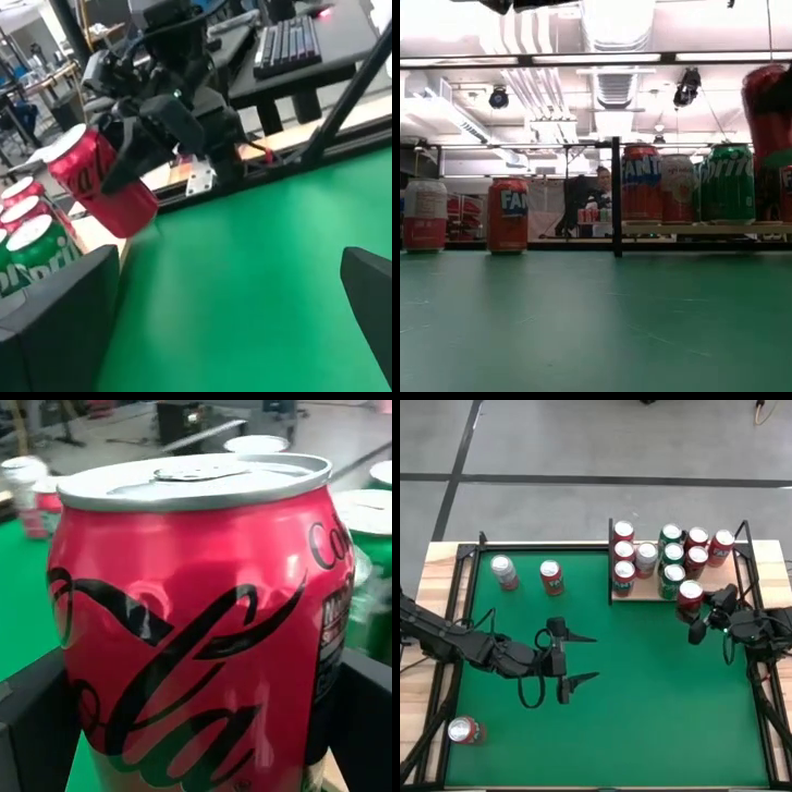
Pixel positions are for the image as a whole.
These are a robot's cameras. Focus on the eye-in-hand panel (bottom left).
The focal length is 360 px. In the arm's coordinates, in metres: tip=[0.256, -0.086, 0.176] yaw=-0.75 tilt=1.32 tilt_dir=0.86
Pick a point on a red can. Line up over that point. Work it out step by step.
Red can: at (196, 618)
Spot straight below the gripper: (206, 655)
Offset right in the image ≈ -0.001 m
Offset up in the image ≈ -0.033 m, after correcting for the viewing angle (in raw pixels, the point is above the landing spot)
Image right, in the arm's axes = (cos(yaw), sin(yaw)) = (cos(-0.75), sin(-0.75)) = (0.732, -0.682)
Image up, in the arm's axes = (-sin(yaw), cos(yaw)) = (0.682, 0.732)
Move = offset right * image right + offset up * image up = -0.001 * (0.732, -0.682) + (-0.033) * (0.682, 0.732) = (-0.023, -0.023) m
New position = tip + move = (0.256, -0.086) + (-0.023, -0.023) = (0.233, -0.109) m
Distance to move = sqrt((-0.023)^2 + (-0.023)^2) = 0.033 m
Already lined up (within 0.02 m)? 0.033 >= 0.02, so no
